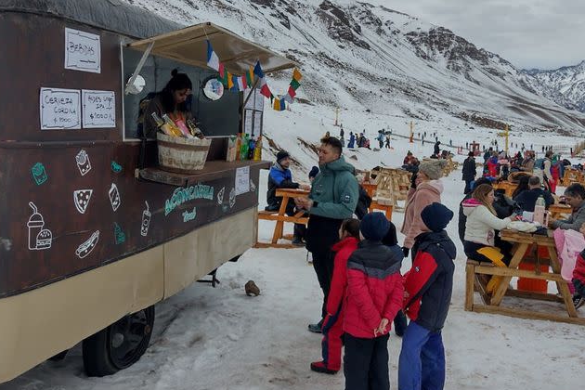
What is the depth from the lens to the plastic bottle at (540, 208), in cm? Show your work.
Edges: (541, 195), (538, 224)
Physical size across the line of sight ≈ 36.4 cm
Apparent size = sqrt((541 - 538)^2 + (224 - 195)^2) = 29 px
Focal length ≈ 570 px
Distance from the camera = focal length * physical size / apparent size = 570 * 36.4 / 29 = 715.4 cm
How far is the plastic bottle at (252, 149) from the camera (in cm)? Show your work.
Edges: (253, 137), (249, 159)
Physical size across the line of sight ≈ 25.9 cm
Apparent size = sqrt((253 - 249)^2 + (159 - 137)^2) = 22 px
Distance from the camera = focal length * physical size / apparent size = 570 * 25.9 / 22 = 671.0 cm
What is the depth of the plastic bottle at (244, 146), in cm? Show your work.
Edges: (245, 133), (242, 160)
Physical size across the line of sight ≈ 30.8 cm
Apparent size = sqrt((245 - 242)^2 + (160 - 133)^2) = 27 px
Distance from the camera = focal length * physical size / apparent size = 570 * 30.8 / 27 = 650.2 cm
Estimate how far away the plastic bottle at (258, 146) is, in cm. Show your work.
Edges: (258, 136), (257, 161)
Physical size across the line of sight ≈ 30.2 cm
Apparent size = sqrt((258 - 257)^2 + (161 - 136)^2) = 25 px
Distance from the camera = focal length * physical size / apparent size = 570 * 30.2 / 25 = 688.6 cm
